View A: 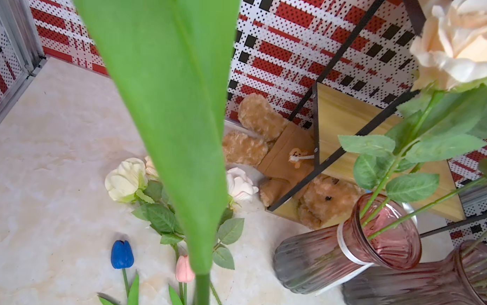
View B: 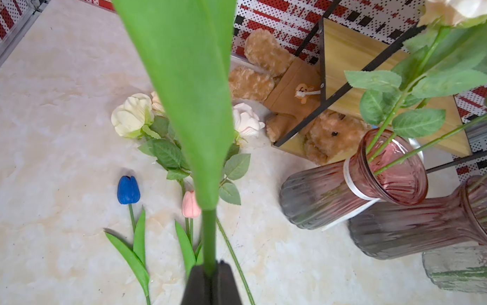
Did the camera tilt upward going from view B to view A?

yes

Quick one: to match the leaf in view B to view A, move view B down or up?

down

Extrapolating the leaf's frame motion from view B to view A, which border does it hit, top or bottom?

bottom

